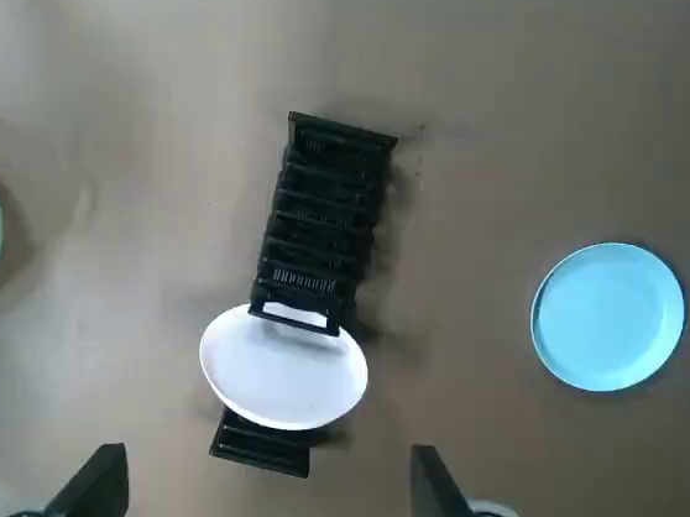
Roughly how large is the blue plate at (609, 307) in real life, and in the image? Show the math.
Physical size ≈ 18.3 cm
Edge pixels: (552, 372), (662, 262)
Size in pixels = √((662 − 552)² + (372 − 262)²) = 156 px
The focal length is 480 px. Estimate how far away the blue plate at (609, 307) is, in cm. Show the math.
Distance from the camera = focal length × physical size ÷ size in pixels = 480 × 18.3 ÷ 156 = 56.3 cm
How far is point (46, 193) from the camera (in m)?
0.60
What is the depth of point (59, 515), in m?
0.11
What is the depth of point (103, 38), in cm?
57.3
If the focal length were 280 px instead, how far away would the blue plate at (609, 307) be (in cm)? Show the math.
Distance from the camera = focal length × physical size ÷ size in pixels = 280 × 18.3 ÷ 156 = 32.8 cm
